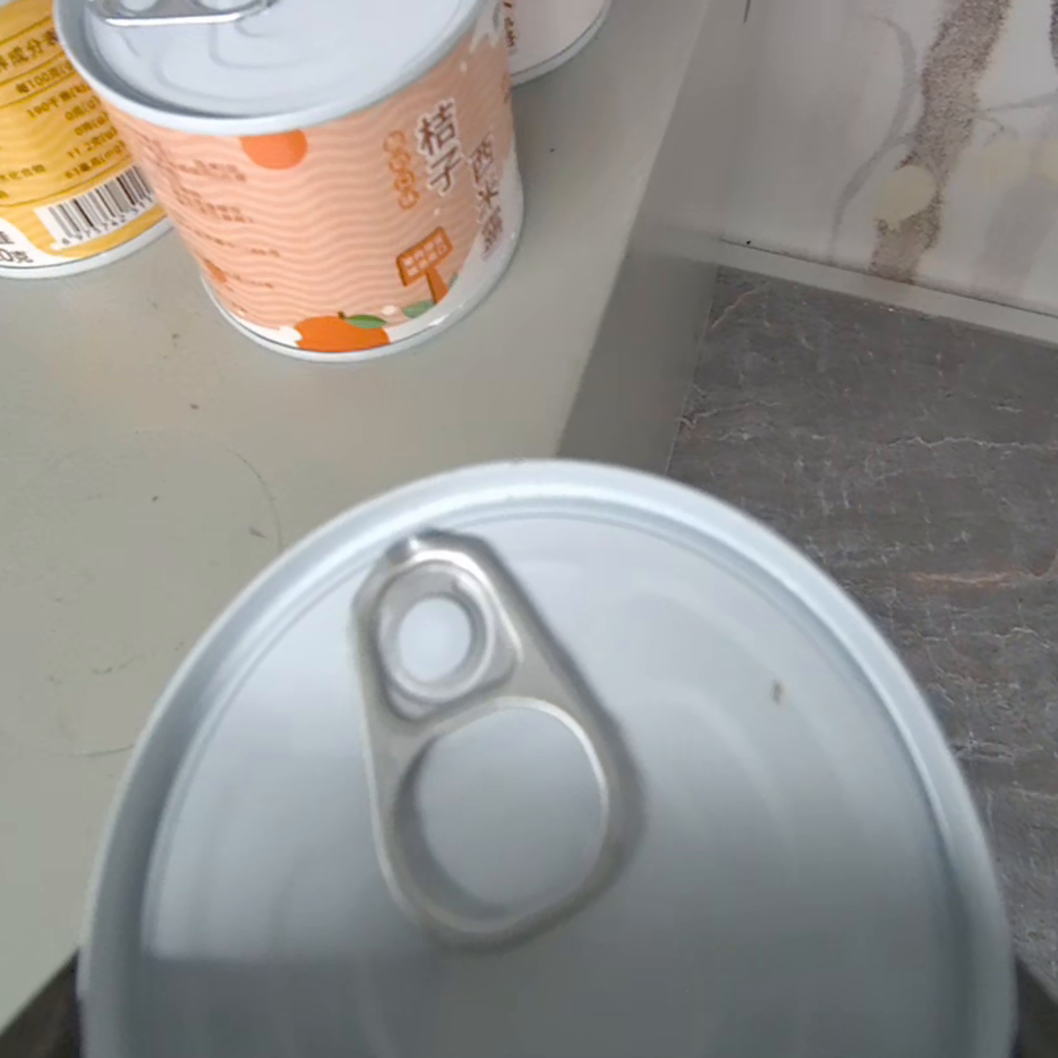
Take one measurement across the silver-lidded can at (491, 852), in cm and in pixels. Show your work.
Real size ≈ 7.4 cm
Edge pixels: (102, 852), (987, 852)
Apparent size = 987 − 102 = 885 px
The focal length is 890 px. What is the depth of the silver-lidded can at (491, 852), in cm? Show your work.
Distance from the camera = focal length × real size / apparent size = 890 × 7.4 / 885 = 7.4 cm
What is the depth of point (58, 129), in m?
0.175
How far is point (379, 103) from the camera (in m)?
0.137
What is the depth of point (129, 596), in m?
0.165
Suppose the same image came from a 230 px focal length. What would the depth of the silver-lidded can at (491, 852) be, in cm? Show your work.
Distance from the camera = focal length × real size / apparent size = 230 × 7.4 / 885 = 1.9 cm
